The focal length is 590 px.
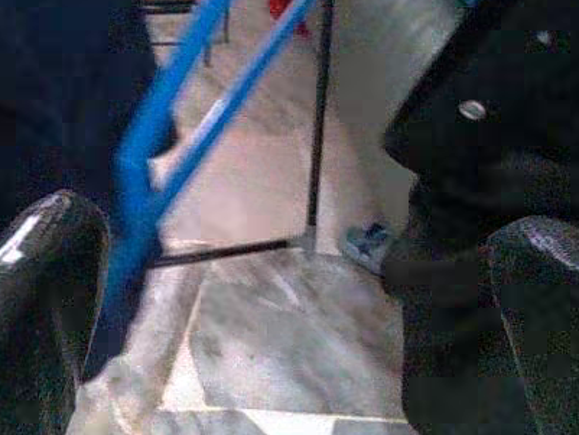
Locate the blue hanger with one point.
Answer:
(205, 85)

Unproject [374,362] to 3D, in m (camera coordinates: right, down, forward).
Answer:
(0.134, 0.229, 0.948)

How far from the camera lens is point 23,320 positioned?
0.213 feet

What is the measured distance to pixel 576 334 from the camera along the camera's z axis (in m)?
0.08

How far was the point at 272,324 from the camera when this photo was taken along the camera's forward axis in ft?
3.14

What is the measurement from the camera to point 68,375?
8.1cm

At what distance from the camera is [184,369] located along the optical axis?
34.65 inches

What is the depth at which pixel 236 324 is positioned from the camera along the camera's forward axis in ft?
3.10

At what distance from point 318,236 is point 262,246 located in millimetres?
128

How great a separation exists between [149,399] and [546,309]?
830 millimetres

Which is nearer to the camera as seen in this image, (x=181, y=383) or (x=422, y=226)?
(x=422, y=226)

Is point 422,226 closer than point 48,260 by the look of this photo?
No

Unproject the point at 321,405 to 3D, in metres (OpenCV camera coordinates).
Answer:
(0.047, 0.280, 0.885)

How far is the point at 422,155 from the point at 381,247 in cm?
63.8

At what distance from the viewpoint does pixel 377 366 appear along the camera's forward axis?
94.5 centimetres

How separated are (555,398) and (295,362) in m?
0.86

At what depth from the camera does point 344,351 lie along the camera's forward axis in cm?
95.0
